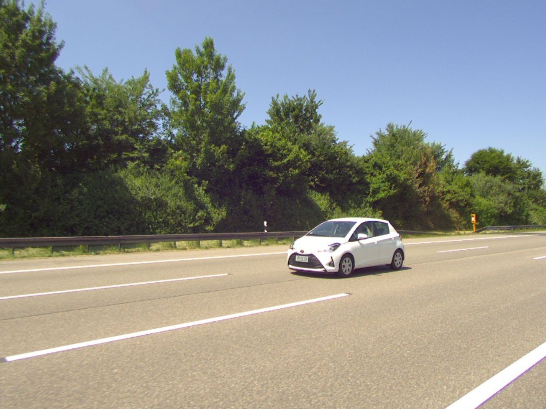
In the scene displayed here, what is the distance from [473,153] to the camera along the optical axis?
68.2 meters

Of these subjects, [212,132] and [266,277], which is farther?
[212,132]

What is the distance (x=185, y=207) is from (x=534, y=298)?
2125 centimetres

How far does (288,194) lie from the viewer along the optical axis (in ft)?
116

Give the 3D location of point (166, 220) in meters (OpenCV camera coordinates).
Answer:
(-6.56, 0.94, 25.02)

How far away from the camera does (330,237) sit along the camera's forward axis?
1116 cm

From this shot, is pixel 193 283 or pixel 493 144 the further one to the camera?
pixel 493 144

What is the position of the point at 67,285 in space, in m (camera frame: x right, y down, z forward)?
(-4.39, 1.68, 8.51)

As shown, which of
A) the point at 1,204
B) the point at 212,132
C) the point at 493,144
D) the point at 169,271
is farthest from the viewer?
the point at 493,144

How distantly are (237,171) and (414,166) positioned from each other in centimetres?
2326

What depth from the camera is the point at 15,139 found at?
63.8 feet

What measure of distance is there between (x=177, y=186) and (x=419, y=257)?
1671 centimetres

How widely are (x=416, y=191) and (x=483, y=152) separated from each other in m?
28.7

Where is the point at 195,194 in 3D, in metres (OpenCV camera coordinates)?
(-5.24, -0.61, 27.46)

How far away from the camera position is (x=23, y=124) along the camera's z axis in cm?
2315

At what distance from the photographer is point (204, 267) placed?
12153mm

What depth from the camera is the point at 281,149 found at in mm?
33299

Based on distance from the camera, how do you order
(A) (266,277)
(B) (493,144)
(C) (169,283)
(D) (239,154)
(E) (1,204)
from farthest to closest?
1. (B) (493,144)
2. (D) (239,154)
3. (E) (1,204)
4. (A) (266,277)
5. (C) (169,283)

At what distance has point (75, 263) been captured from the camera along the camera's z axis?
41.0 ft

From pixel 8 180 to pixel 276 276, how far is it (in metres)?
15.8

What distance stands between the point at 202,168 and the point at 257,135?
22.1ft

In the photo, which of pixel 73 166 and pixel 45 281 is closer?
pixel 45 281

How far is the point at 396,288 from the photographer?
29.5 feet
